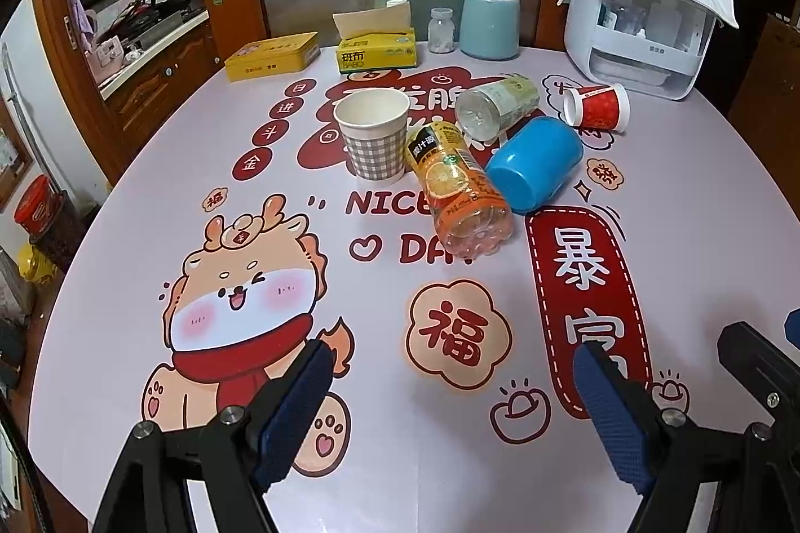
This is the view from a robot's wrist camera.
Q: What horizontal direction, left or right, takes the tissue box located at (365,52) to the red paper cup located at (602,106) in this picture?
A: right
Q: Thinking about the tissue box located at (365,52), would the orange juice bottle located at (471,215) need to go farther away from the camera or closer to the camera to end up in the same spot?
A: farther
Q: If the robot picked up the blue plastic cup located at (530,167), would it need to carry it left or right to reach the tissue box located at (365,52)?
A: left
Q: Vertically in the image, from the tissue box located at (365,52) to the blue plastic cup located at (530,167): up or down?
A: down
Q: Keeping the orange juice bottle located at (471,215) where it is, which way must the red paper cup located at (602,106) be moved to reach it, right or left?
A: left
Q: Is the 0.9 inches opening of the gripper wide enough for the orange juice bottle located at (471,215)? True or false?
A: false
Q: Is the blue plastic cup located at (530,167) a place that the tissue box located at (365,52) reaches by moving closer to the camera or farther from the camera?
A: closer
